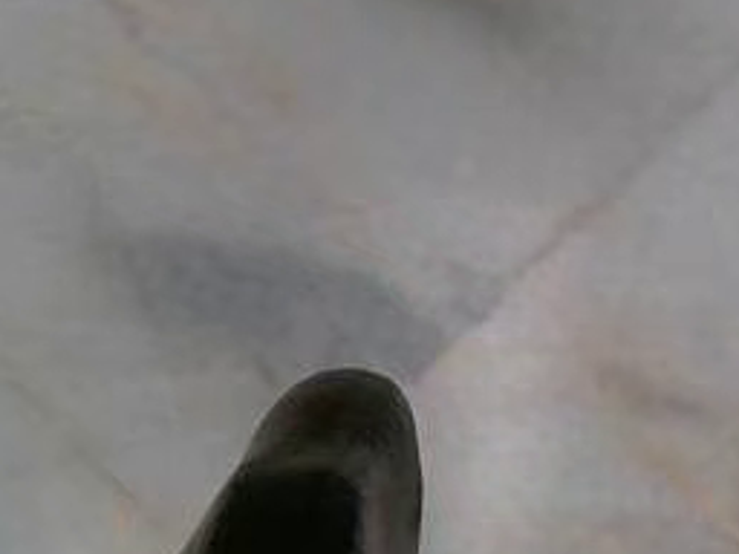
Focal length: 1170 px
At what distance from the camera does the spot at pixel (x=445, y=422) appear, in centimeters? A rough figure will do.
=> Around 63 centimeters
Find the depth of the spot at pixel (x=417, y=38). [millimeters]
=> Around 652 millimeters
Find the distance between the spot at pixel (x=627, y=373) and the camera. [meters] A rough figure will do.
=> Around 0.63 meters
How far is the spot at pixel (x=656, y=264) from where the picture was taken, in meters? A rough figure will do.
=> Around 0.63 meters
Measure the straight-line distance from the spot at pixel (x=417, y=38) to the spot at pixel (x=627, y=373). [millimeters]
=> Around 220 millimeters
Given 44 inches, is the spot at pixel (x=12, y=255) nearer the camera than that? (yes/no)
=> Yes
